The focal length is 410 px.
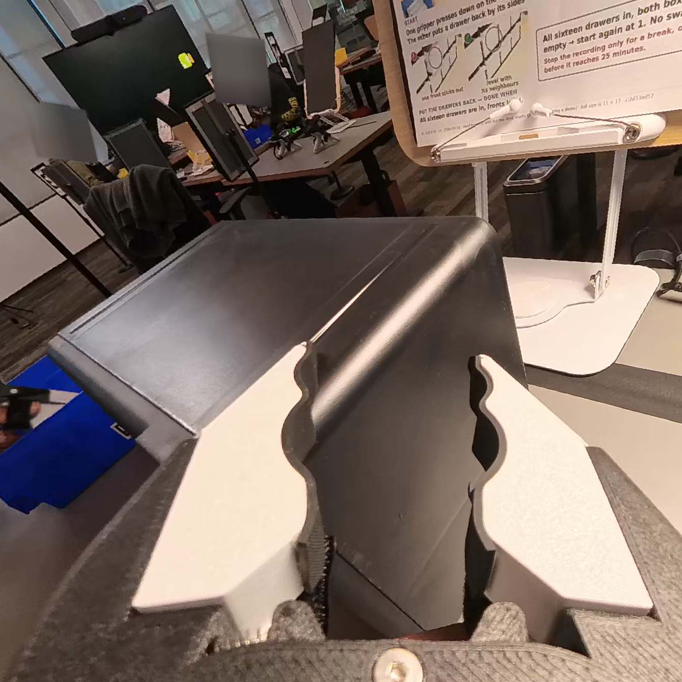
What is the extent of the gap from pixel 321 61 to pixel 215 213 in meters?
1.349

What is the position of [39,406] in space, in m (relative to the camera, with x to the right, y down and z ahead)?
(-0.376, 0.093, 0.585)

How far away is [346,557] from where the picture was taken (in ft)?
0.499

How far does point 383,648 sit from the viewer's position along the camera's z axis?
48 mm

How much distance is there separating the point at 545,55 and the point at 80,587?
43.3 centimetres

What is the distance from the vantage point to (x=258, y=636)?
0.212ft

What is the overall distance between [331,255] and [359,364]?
90 mm

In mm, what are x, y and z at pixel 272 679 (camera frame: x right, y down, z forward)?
(-8, 41, 46)

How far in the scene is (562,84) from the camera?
1.110 ft

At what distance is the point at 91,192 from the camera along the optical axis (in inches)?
89.44

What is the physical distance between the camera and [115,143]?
2710 millimetres

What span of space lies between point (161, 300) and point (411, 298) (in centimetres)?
17.4

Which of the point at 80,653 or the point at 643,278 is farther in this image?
the point at 643,278

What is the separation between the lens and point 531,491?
7.3 centimetres

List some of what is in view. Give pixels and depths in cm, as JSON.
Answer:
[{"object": "blue bin", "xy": [52, 454], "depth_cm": 52.2}, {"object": "black cabinet", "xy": [228, 305], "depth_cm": 22.5}, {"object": "instruction sheet", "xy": [572, 24], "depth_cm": 31.5}]

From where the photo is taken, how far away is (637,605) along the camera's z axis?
0.052 meters
